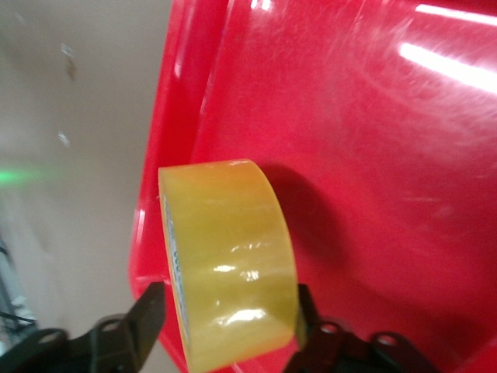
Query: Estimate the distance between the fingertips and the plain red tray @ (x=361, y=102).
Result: approximately 12.4 centimetres
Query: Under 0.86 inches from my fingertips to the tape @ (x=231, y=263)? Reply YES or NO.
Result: NO
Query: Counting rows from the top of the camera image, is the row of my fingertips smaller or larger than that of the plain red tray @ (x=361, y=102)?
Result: larger
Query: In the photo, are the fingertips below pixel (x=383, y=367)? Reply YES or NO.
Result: NO
